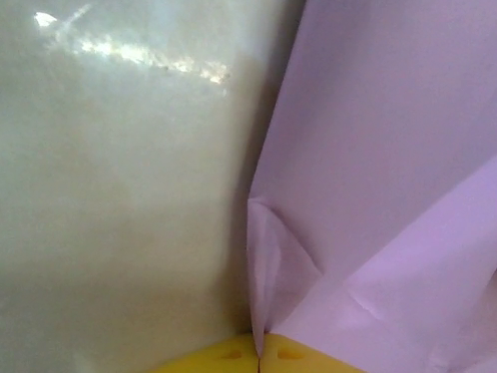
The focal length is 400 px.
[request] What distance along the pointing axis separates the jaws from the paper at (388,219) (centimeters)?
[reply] 2 cm
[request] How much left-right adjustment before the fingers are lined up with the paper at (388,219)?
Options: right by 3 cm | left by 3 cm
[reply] right by 3 cm
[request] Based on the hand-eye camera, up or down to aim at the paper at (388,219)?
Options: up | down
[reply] up
